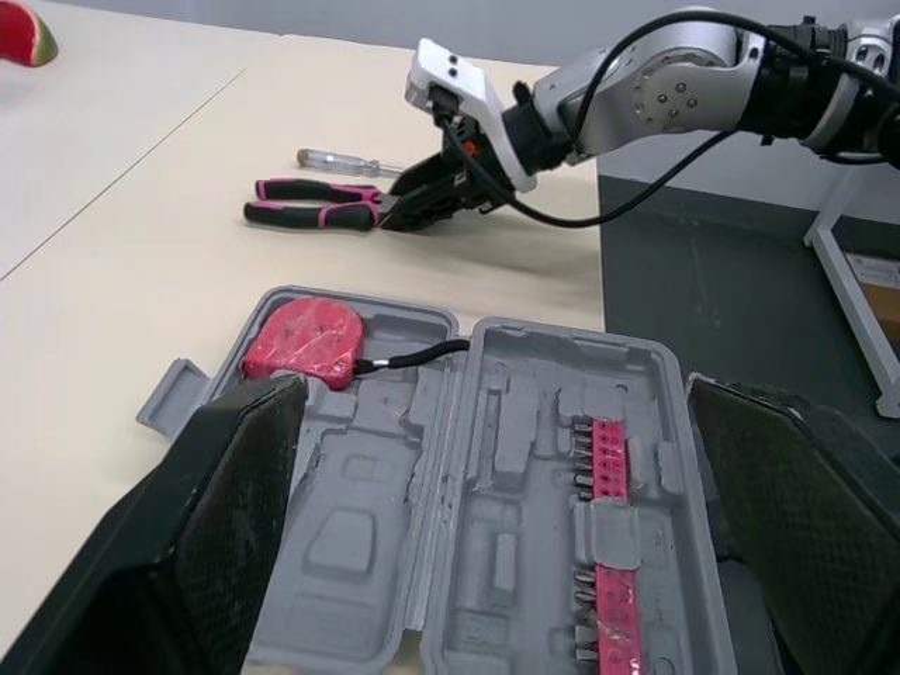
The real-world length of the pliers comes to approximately 10.4 cm.
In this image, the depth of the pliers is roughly 41.3 cm.
